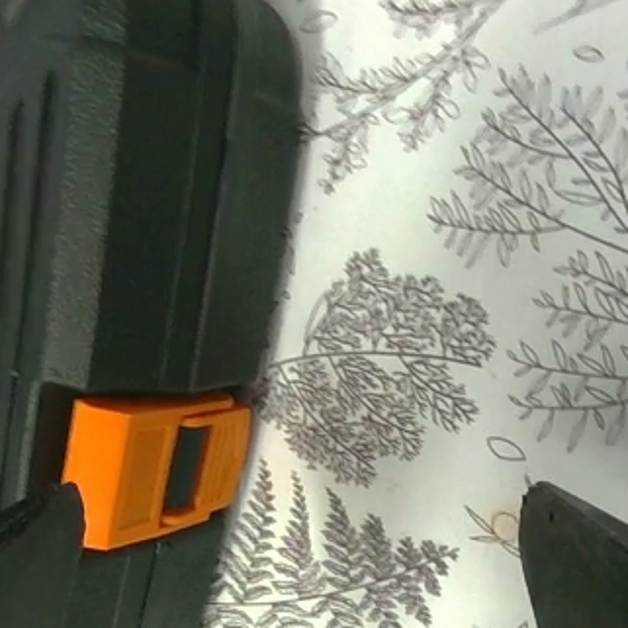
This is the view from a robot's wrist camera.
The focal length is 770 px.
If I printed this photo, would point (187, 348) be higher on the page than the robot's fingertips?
Yes
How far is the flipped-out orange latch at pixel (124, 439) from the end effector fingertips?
Around 5.2 cm
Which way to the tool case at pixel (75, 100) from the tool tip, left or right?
Left
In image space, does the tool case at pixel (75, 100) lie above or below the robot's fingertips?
Above
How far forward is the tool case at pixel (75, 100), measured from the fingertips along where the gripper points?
Around 7.0 cm
